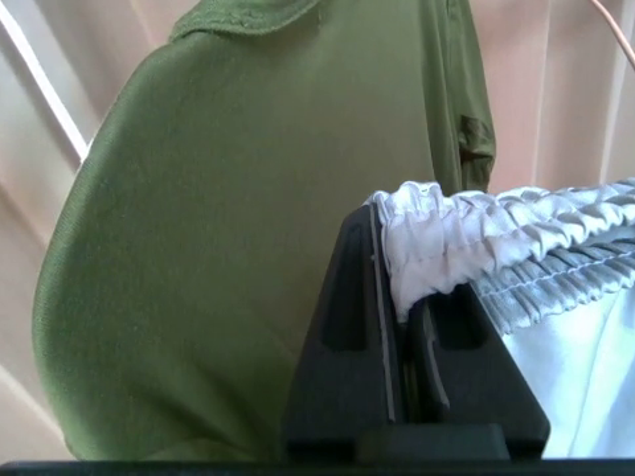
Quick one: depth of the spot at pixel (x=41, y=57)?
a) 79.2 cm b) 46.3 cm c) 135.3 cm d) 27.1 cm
b
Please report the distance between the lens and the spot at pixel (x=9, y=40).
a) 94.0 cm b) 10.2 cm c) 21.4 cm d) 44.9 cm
d
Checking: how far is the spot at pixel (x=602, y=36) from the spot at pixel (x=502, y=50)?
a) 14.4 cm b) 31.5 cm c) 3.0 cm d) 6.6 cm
a
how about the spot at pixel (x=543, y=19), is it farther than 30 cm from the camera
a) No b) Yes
b
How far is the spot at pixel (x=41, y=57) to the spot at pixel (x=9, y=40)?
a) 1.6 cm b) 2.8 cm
b
